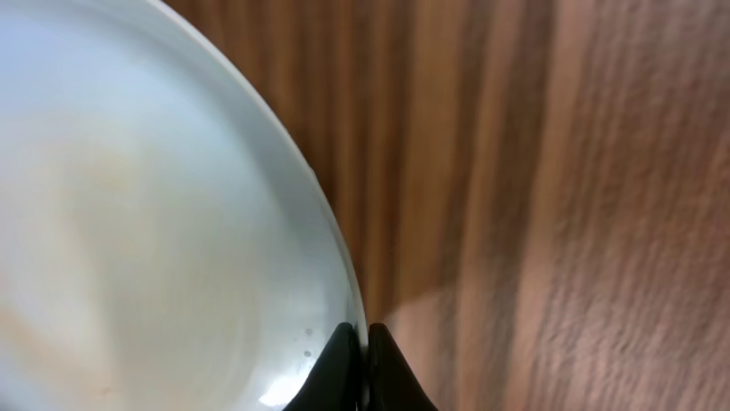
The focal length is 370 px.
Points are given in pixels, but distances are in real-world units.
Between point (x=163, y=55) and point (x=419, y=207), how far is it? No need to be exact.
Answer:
roughly 7 cm
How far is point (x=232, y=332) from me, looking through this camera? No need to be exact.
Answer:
roughly 11 cm
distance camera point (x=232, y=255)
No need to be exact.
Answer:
roughly 10 cm
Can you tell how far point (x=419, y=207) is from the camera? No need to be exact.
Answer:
roughly 10 cm
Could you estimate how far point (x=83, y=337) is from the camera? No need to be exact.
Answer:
roughly 12 cm
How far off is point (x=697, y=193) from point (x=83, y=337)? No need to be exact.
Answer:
roughly 17 cm
